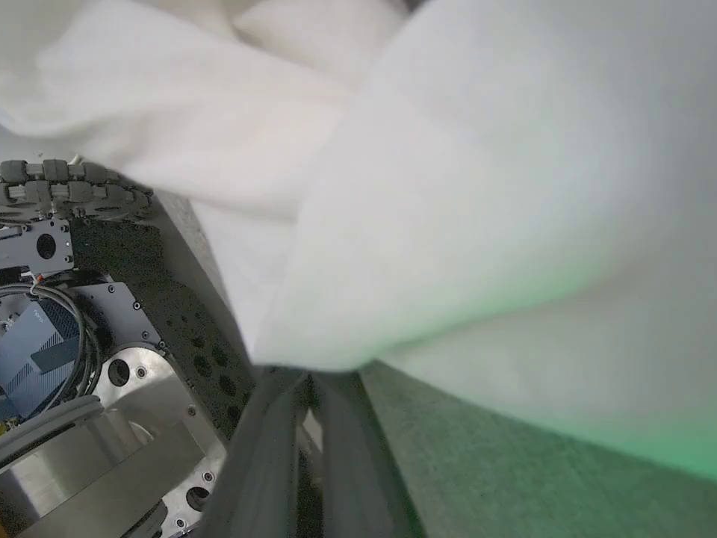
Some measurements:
The z-distance from the camera to the spot at (x=6, y=382) is 0.240 m.
Looking at the spot at (x=54, y=253) and the spot at (x=69, y=426), what sits nearer the lens is the spot at (x=69, y=426).
Along the camera's viewing axis, the spot at (x=161, y=382) is 0.229 m out.
